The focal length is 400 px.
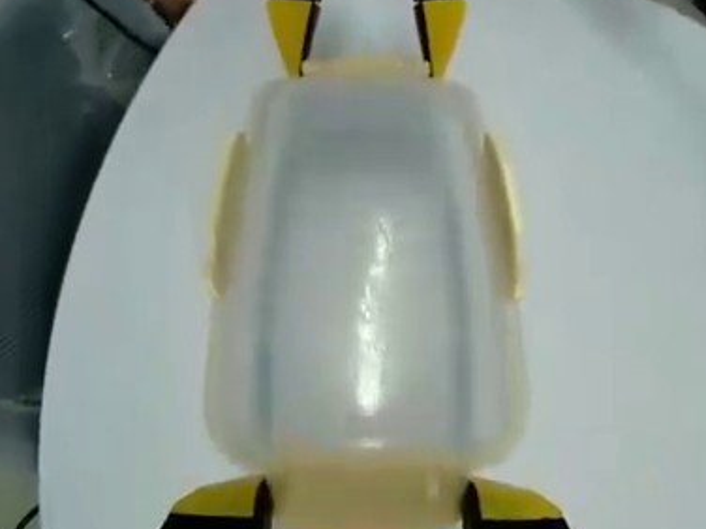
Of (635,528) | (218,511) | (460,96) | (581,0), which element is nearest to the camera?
(218,511)

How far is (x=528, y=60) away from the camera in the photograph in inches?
11.85

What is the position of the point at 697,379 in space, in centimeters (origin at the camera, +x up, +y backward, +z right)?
(-6.7, -17.7, 22.4)

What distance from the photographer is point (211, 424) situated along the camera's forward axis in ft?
0.591

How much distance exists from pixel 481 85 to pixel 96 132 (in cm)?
33.8

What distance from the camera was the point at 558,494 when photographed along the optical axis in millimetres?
158

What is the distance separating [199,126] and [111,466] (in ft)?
0.777

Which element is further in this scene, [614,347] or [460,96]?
[460,96]

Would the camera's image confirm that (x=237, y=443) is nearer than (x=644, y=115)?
Yes

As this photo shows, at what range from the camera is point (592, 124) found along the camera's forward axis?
26.7 cm

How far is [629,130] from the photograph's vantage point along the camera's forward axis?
0.876 ft

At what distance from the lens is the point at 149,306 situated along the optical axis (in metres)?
0.210

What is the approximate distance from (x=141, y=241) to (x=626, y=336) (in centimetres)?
30.4

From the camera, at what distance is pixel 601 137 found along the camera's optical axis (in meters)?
0.260

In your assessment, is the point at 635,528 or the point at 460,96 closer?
the point at 635,528

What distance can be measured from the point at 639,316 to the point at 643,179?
12.0 cm

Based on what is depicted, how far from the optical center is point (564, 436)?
17.1cm

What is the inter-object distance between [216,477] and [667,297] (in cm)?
29.2

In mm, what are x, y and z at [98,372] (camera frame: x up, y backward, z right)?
(-59, -193, -151)

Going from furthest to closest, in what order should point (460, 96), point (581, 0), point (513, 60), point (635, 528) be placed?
point (581, 0), point (513, 60), point (460, 96), point (635, 528)

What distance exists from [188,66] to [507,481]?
1.294 ft

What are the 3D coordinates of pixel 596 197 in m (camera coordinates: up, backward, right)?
(0.050, -0.235, 0.166)

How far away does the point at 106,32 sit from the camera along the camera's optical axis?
283mm
